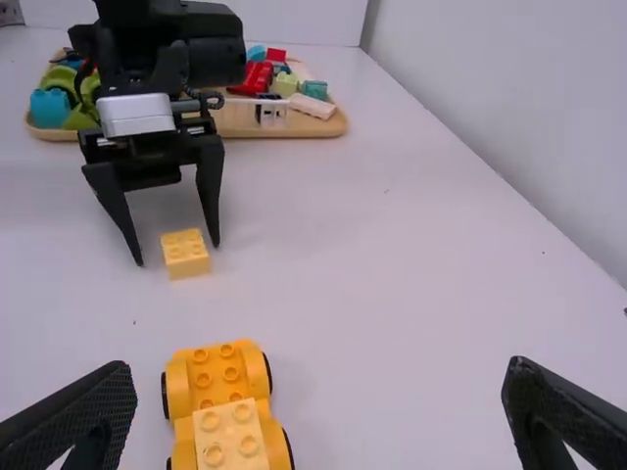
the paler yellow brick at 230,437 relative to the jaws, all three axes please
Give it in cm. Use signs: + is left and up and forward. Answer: 4.1, -9.3, 5.4
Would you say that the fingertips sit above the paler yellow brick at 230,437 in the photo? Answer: yes
